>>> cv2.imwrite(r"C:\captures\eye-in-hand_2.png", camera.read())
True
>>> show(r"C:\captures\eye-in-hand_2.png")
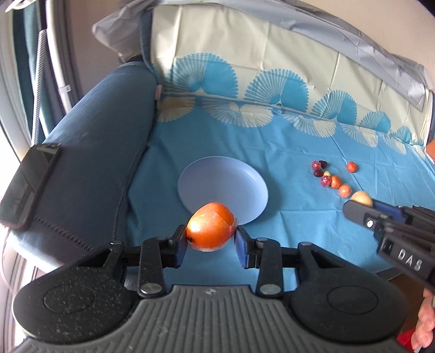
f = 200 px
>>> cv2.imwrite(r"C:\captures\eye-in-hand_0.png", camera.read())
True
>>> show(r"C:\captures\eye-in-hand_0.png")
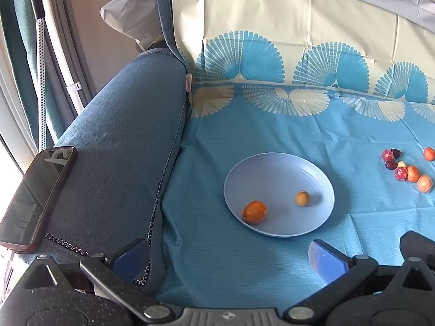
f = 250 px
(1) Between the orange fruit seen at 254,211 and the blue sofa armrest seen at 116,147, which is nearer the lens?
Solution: the blue sofa armrest
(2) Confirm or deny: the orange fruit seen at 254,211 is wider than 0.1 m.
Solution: nope
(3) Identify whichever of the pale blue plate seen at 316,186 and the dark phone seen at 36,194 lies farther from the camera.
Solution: the pale blue plate
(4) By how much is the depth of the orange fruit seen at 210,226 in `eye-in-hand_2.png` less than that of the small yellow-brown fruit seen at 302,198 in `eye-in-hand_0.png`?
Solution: 0.288 m
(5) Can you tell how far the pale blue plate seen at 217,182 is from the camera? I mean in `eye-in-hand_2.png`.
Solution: 0.478 m
